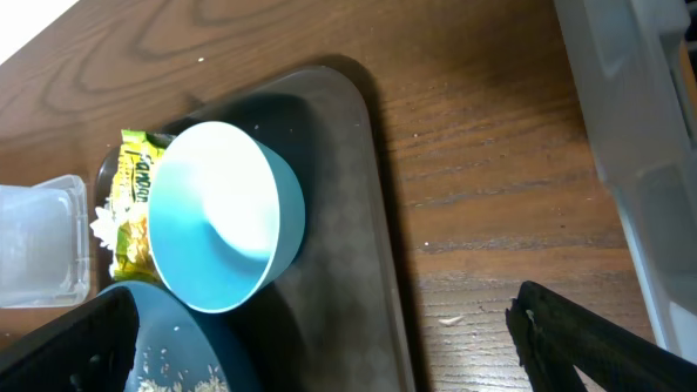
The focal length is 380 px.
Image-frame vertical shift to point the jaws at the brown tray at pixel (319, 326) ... down
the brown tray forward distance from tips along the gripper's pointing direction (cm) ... 11.3
